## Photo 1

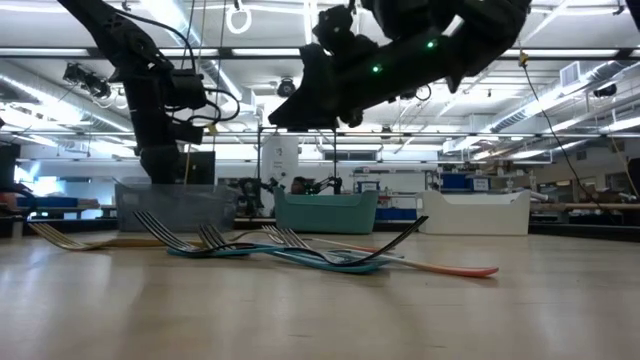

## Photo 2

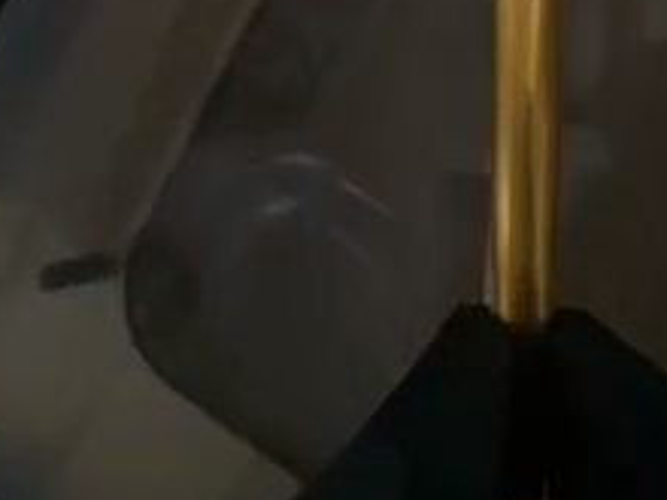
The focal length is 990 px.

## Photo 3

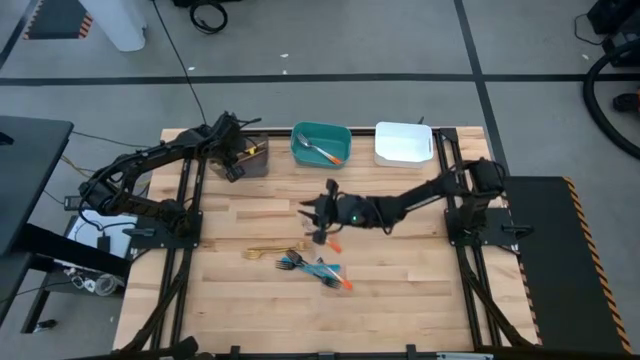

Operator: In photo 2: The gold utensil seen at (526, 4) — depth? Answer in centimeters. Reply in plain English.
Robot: The estimated depth of the gold utensil seen at (526, 4) from the camera is 9.3 centimetres.
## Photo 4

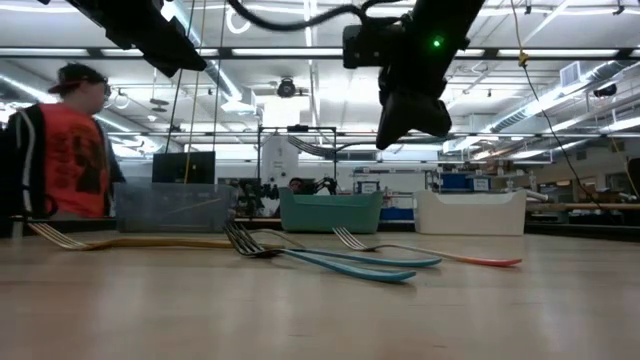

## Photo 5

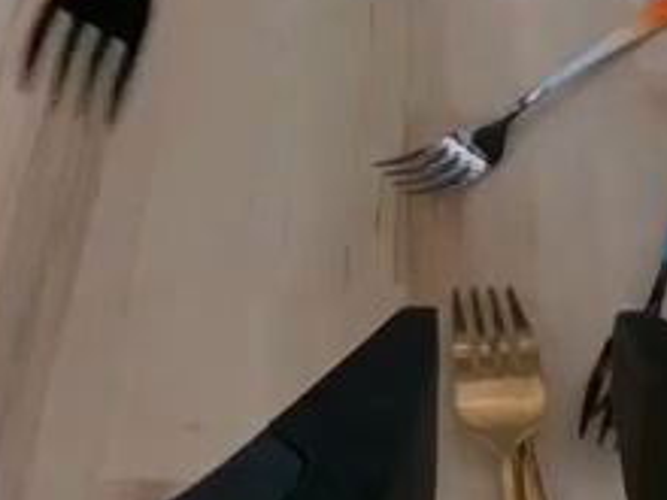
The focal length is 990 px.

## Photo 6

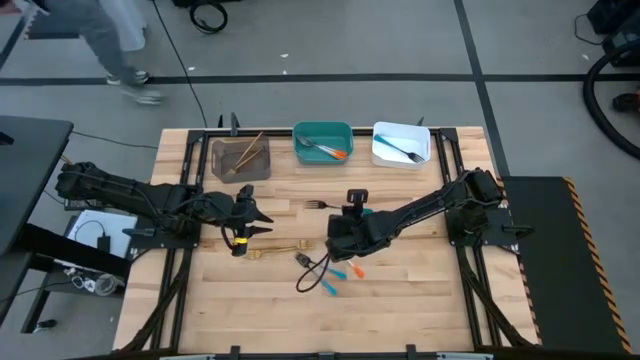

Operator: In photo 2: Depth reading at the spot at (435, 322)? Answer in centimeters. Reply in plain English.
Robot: In camera coordinates, the spot at (435, 322) has a depth of 17.7 centimetres.
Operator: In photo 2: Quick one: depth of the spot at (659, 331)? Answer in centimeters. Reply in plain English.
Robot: The image puts the spot at (659, 331) at a depth of 16.2 centimetres.
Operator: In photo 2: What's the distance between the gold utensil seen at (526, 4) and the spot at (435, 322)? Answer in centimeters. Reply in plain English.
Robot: The real-world distance between the gold utensil seen at (526, 4) and the spot at (435, 322) is approximately 9.1 centimetres.
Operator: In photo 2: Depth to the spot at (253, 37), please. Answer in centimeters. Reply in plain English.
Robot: Along the camera's viewing axis, the spot at (253, 37) is 18.2 centimetres out.
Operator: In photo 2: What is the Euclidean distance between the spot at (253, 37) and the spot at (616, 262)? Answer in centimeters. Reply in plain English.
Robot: The spot at (253, 37) and the spot at (616, 262) sit about 7.7 centimetres from each other.
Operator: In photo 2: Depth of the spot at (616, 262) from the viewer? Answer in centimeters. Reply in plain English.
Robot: The camera is separated from the spot at (616, 262) by 16.3 centimetres.
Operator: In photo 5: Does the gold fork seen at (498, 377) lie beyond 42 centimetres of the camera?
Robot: No
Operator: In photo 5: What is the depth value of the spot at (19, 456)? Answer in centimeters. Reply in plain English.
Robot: Along the camera's viewing axis, the spot at (19, 456) is 31.3 centimetres out.
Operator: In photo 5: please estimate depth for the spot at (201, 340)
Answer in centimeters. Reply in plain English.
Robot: The range from the camera to the spot at (201, 340) is 32.8 centimetres.
